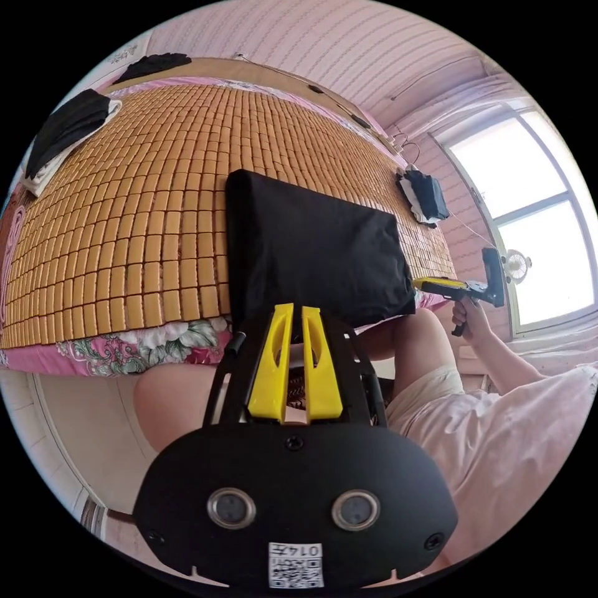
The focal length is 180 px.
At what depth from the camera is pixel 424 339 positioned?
399mm

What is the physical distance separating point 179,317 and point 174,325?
12mm

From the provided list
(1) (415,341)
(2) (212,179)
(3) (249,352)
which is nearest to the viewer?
(3) (249,352)

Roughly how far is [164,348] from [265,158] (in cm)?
37.1

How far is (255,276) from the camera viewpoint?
213 millimetres

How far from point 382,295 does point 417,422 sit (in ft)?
0.89

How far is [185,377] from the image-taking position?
0.581ft

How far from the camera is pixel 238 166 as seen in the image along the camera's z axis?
9.37 inches

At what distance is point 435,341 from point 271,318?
478 millimetres

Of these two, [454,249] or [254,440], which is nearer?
[254,440]

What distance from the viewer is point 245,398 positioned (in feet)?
0.21

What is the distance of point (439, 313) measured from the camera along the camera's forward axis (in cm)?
131.4

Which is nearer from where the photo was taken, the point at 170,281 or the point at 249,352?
the point at 249,352

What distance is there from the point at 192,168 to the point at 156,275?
18.6 cm

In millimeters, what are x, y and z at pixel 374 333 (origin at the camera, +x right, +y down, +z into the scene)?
(243, 90, 545)

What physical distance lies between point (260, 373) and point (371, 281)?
0.32 m

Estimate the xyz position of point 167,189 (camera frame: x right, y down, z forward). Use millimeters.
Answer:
(-192, -169, 173)

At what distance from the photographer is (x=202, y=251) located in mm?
195

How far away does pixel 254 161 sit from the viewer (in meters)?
0.26

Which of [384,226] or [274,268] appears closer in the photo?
[274,268]

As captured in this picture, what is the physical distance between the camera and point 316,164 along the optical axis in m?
0.35

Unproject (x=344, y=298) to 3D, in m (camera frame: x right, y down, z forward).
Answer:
(0.075, -0.013, 0.295)

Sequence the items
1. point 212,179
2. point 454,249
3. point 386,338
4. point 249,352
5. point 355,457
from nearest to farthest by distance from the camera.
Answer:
point 355,457 → point 249,352 → point 212,179 → point 386,338 → point 454,249
